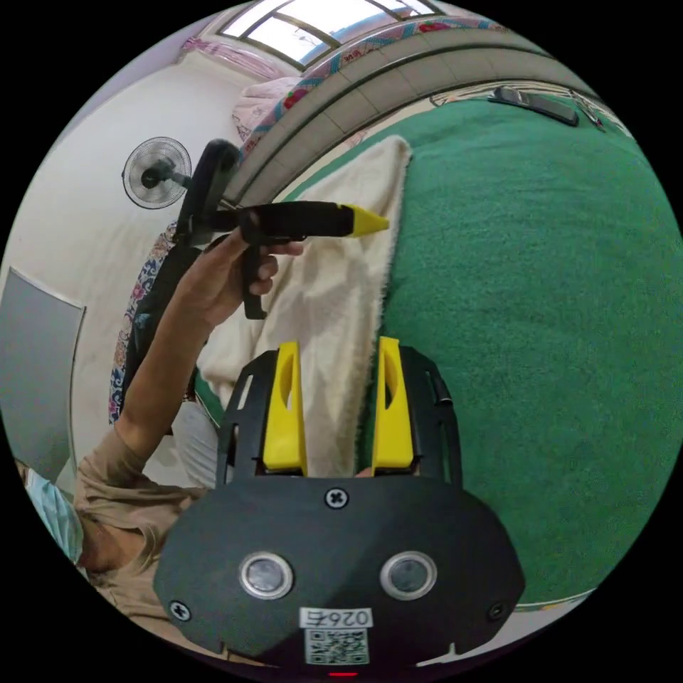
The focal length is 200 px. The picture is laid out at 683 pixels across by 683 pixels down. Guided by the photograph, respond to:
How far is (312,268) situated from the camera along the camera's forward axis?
0.937 feet

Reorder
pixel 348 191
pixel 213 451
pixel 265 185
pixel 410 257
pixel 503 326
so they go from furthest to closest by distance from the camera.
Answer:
pixel 265 185
pixel 213 451
pixel 348 191
pixel 410 257
pixel 503 326

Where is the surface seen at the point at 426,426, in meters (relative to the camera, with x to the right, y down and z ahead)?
(0.032, 0.031, 0.070)

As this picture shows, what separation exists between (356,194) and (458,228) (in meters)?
0.177

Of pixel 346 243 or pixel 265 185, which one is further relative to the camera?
pixel 265 185

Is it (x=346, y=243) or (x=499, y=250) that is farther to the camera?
(x=346, y=243)

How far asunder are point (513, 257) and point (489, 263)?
0.071 ft

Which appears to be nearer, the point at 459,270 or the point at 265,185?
the point at 459,270

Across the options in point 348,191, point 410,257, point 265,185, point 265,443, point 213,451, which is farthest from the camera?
point 265,185

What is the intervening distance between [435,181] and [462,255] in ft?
0.443

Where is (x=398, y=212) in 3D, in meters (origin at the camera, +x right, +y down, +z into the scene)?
(0.070, -0.167, 0.213)

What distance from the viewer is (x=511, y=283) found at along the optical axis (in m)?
0.117

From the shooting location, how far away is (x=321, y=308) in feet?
0.806

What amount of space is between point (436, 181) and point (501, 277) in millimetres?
165

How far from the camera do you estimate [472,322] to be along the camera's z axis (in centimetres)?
13.4

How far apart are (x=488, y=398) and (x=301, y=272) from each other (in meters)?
0.296

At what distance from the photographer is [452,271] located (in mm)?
154

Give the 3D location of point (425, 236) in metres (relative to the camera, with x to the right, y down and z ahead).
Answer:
(0.087, -0.113, 0.180)

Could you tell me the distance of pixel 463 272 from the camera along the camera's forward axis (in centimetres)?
14.6

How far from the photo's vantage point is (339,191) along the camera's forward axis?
0.293 metres

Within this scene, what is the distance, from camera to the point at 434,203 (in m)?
0.181

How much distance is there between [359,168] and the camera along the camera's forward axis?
26.4cm

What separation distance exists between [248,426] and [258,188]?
1814mm
